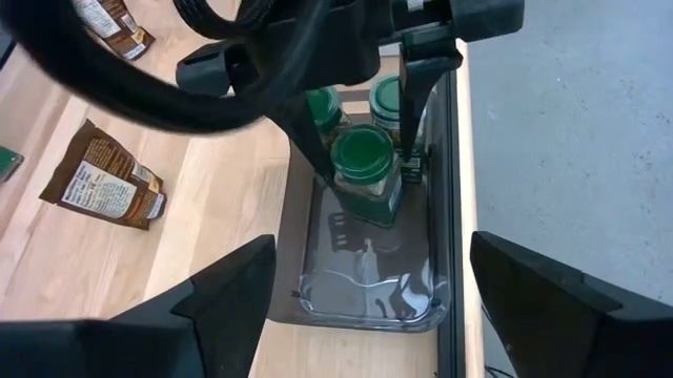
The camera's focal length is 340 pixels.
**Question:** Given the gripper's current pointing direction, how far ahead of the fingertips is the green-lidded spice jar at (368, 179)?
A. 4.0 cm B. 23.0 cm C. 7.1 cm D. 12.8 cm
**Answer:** D

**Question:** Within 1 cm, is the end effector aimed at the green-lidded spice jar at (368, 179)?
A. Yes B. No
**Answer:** B

